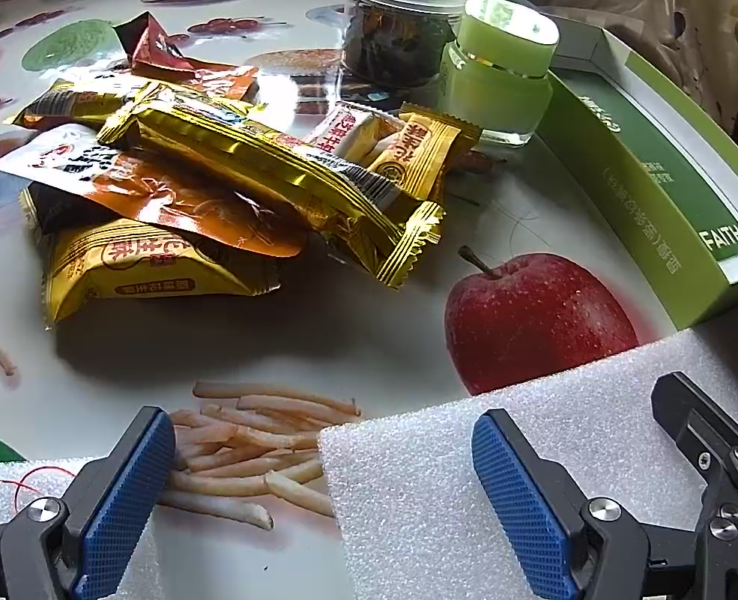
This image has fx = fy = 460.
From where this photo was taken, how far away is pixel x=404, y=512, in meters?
0.110 meters.
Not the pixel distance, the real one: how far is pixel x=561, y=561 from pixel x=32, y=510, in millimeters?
97 millimeters.
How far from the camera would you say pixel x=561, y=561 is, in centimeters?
6.7 centimeters.
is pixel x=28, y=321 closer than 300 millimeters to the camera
Yes.
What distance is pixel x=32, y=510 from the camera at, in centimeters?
6.2 centimeters.
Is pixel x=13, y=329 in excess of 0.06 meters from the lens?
Yes.
